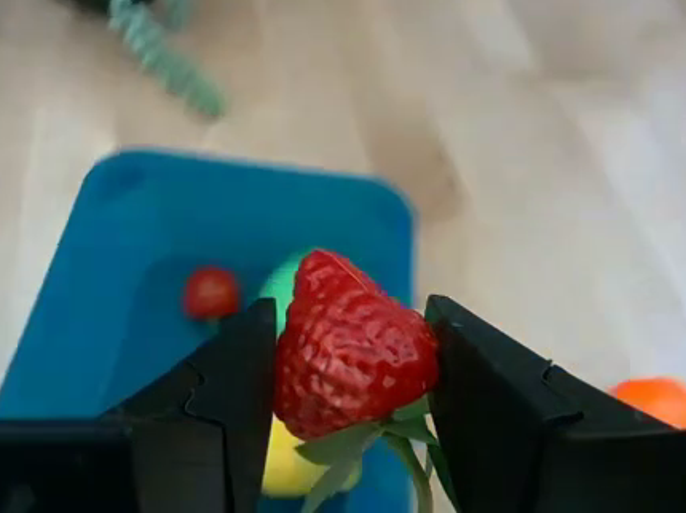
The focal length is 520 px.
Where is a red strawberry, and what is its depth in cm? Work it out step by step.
Pixel: (356, 368)
Edges: (281, 336), (437, 377)
Span in the image = √((437 - 281)² + (377 - 336)²) = 161 px
Physical span ≈ 2.8 cm
Distance from the camera = focal length · physical span / span in the image = 520 · 2.8 / 161 = 9.0 cm
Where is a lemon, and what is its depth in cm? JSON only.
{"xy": [292, 473], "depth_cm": 17.4}
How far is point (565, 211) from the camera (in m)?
0.288
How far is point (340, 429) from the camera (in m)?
0.085
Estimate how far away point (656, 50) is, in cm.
37.2
